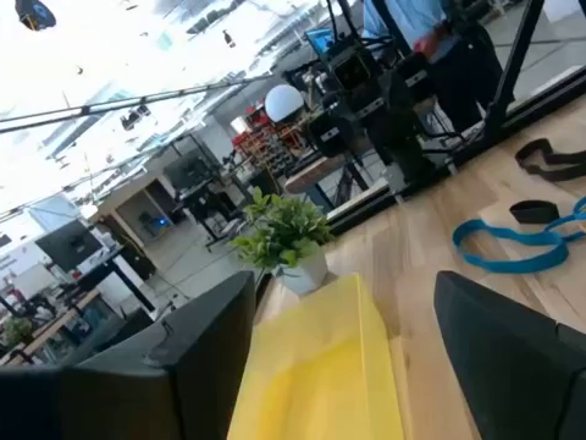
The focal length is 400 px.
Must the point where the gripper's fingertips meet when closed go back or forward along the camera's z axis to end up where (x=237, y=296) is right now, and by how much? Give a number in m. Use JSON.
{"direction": "back", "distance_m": 0.020}

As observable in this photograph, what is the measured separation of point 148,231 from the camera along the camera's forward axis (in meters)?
5.06

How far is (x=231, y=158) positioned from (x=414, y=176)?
4542mm

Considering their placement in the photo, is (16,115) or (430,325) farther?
(16,115)

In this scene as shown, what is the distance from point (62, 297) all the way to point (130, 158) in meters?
1.86

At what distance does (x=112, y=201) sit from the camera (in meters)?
4.99

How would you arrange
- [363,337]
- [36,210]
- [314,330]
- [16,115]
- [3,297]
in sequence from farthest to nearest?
[36,210], [16,115], [3,297], [314,330], [363,337]

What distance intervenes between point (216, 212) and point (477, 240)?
4798 millimetres

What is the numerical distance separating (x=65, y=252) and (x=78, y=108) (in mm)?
1741

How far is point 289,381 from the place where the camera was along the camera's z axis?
1.518ft

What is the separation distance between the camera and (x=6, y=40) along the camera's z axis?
12.014ft

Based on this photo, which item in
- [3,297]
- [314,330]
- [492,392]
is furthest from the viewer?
[3,297]

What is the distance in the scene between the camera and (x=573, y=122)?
0.56m

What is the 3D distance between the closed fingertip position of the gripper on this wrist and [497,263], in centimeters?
34.0

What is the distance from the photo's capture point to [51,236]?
4.20 meters

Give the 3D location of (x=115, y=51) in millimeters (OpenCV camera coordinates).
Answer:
(-2030, -1925, 4652)

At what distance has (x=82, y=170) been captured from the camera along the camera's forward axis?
4.92 meters

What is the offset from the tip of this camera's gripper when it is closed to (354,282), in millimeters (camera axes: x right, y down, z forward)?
(53, 51, 333)

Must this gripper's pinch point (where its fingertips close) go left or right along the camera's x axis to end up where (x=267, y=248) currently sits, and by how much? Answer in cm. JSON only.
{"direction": "left", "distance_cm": 5.4}

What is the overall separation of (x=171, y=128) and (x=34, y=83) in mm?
1435

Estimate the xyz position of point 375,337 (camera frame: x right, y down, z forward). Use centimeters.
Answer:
(8.0, 11.4, 37.8)

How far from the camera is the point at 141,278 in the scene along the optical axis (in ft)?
16.01

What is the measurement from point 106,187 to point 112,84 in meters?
1.26

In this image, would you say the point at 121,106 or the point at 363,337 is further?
the point at 121,106

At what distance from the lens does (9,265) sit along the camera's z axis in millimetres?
4325

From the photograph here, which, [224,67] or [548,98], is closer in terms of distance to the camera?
[548,98]

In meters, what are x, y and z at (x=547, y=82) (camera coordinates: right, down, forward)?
(0.470, -0.254, 0.697)
